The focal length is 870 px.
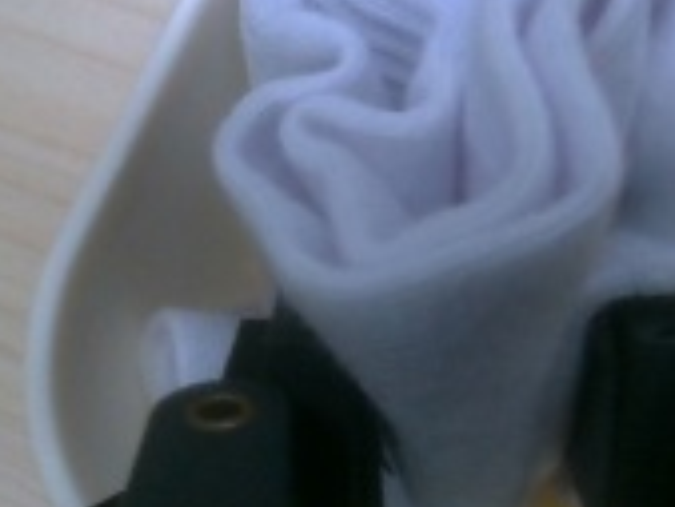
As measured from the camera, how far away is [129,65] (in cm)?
17.0

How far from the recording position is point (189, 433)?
0.068 meters

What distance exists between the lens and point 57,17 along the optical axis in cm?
17.4

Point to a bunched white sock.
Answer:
(573,113)

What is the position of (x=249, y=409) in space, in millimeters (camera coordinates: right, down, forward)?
(-7, 13, 72)

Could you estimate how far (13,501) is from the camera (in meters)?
0.172

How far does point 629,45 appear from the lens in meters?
0.082

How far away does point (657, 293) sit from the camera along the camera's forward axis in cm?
8.4

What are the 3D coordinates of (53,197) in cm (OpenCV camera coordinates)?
(-5.5, -1.1, 17.3)

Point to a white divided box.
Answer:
[113,253]

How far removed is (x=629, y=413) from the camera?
0.076 metres

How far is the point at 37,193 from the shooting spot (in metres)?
0.173

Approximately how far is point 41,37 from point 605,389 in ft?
0.455
